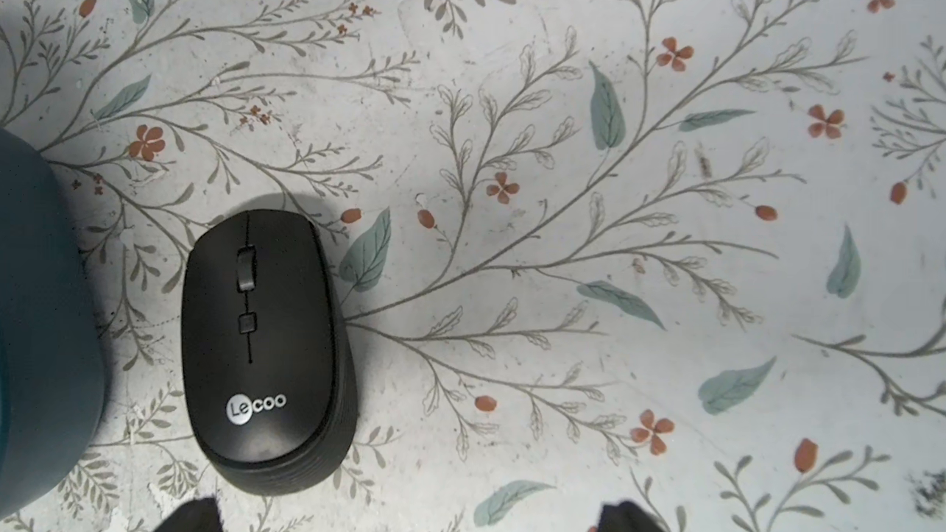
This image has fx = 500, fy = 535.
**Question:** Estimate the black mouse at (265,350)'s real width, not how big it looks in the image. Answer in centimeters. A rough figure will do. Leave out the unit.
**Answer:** 6

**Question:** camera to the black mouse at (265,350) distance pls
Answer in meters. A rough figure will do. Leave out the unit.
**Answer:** 0.17

